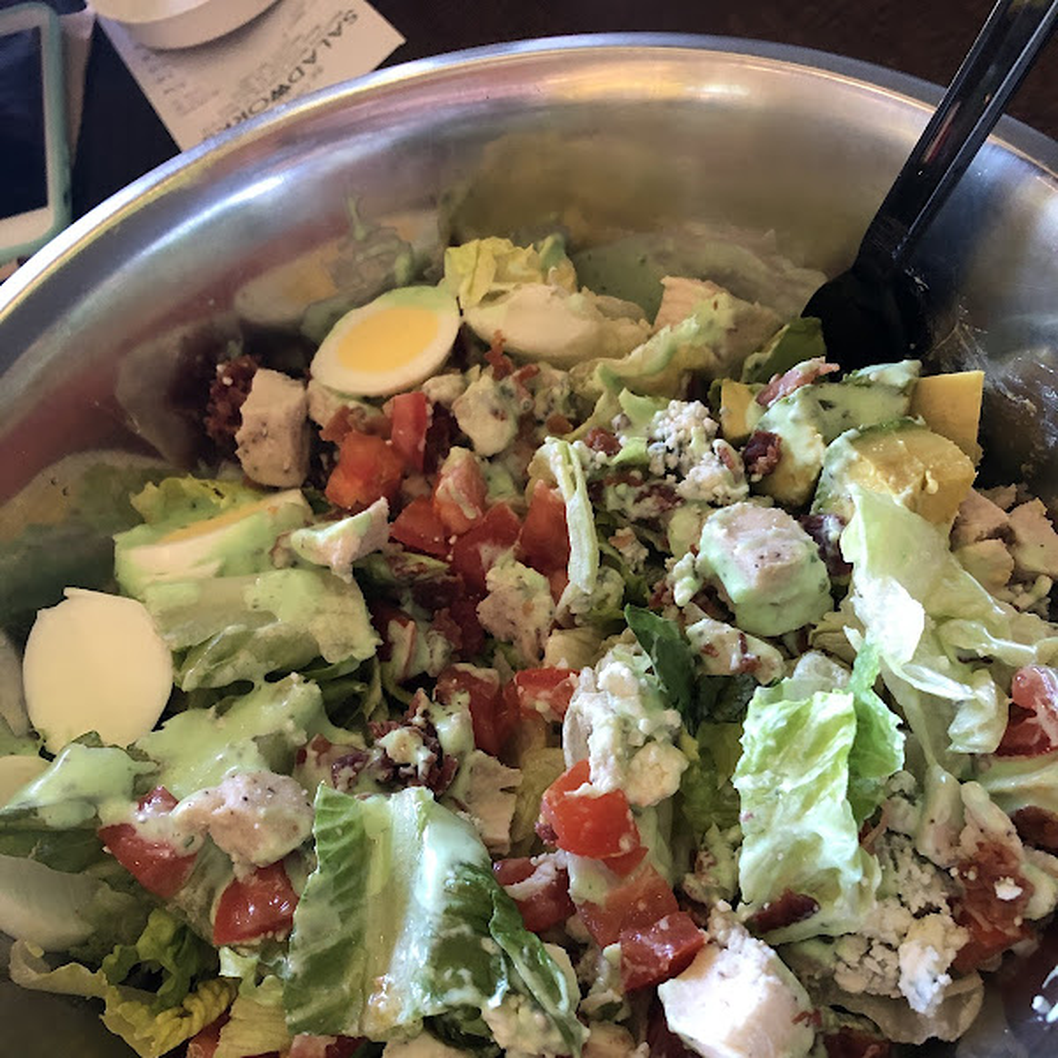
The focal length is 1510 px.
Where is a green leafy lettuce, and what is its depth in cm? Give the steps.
Pixel: (411, 928)
Edge pixels: (316, 850), (577, 1044)
Size in pixels = √((577 - 316)² + (1044 - 850)²) = 325 px
Physical size ≈ 7.6 cm
Depth = focal length · physical size / size in pixels = 1510 · 7.6 / 325 = 35.3 cm
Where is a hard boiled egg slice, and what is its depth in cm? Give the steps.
Pixel: (96, 670)
Edge pixels: (83, 734), (110, 595)
Size in pixels = √((110 - 83)² + (734 - 595)²) = 142 px
Physical size ≈ 3.8 cm
Depth = focal length · physical size / size in pixels = 1510 · 3.8 / 142 = 40.4 cm
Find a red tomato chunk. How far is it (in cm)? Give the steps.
Pixel: (150, 852)
Edge pixels: (140, 803), (168, 898)
Size in pixels = √((168 - 140)² + (898 - 803)²) = 99 px
Physical size ≈ 2.5 cm
Depth = focal length · physical size / size in pixels = 1510 · 2.5 / 99 = 38.1 cm
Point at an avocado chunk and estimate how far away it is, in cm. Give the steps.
Pixel: (896, 469)
Edge pixels: (824, 468), (976, 473)
Size in pixels = √((976 - 824)² + (473 - 468)²) = 152 px
Physical size ≈ 3.9 cm
Depth = focal length · physical size / size in pixels = 1510 · 3.9 / 152 = 38.7 cm
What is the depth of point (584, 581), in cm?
39.8
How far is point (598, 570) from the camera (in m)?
0.405
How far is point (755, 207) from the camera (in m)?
0.442
